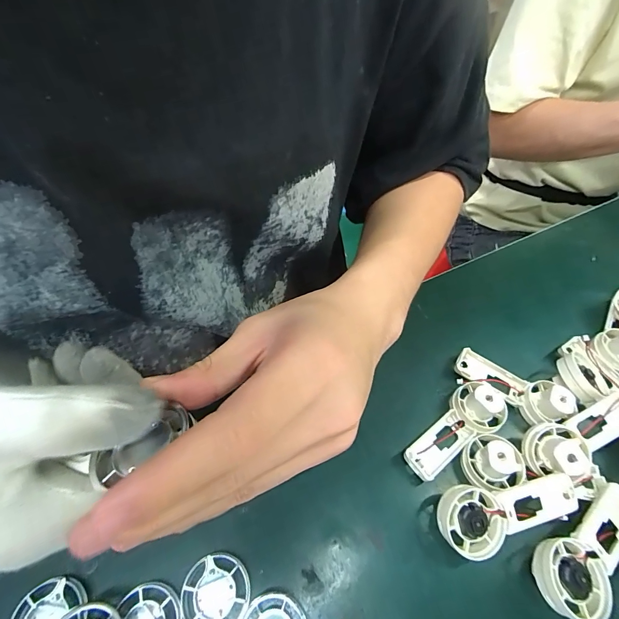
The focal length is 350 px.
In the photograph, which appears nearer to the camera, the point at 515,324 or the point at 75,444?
the point at 75,444

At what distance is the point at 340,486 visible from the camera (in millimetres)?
254

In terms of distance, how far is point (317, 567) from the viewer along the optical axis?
22.2 centimetres

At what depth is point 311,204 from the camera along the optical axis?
23.1 cm

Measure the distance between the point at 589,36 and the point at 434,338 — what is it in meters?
0.458

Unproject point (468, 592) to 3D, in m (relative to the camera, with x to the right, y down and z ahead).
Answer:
(0.098, 0.175, 0.220)

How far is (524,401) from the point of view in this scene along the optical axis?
278mm

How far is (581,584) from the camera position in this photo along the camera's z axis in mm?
198

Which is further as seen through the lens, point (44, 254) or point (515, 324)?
point (515, 324)

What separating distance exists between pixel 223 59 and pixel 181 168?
0.050m

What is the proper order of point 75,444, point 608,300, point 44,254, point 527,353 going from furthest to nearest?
point 608,300 → point 527,353 → point 44,254 → point 75,444

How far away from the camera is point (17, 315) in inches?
6.93

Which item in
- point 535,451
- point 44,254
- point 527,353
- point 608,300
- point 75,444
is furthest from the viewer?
point 608,300

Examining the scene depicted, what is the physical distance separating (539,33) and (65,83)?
0.555 metres

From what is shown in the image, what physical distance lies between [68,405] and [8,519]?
0.043 metres

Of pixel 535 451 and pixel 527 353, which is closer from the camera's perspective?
pixel 535 451

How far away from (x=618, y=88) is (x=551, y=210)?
0.637 feet

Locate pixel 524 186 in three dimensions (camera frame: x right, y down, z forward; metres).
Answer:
(0.371, -0.212, 0.611)

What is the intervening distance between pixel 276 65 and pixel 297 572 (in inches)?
11.19

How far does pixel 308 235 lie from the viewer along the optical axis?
24.9 centimetres

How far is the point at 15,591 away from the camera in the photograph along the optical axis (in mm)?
204

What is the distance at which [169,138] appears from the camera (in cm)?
16.2

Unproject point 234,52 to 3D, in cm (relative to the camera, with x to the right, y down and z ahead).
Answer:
(-3.3, -11.3, 15.6)
